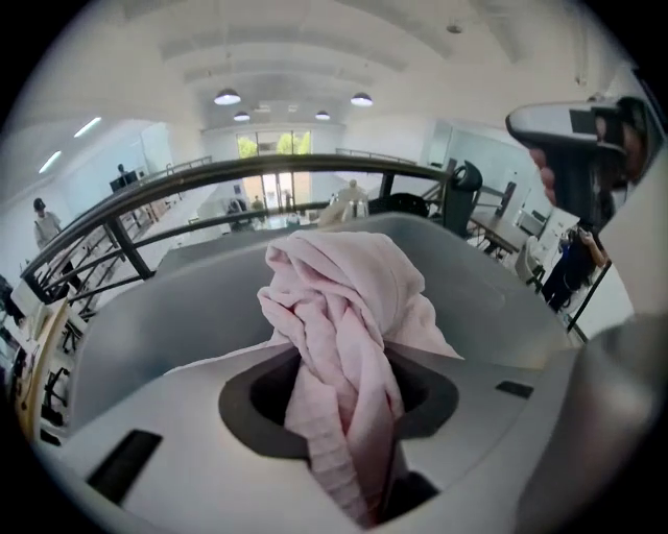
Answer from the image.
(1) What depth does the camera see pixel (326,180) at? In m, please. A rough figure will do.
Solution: It's roughly 7.23 m from the lens.
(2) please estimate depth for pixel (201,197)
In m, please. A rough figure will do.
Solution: It's roughly 3.77 m from the lens.
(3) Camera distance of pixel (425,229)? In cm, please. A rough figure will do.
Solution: 36 cm from the camera.
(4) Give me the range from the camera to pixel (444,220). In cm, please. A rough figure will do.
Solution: 80 cm.
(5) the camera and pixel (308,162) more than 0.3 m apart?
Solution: Yes
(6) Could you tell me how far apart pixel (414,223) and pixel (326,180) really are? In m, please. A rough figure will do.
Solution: Roughly 8.00 m.
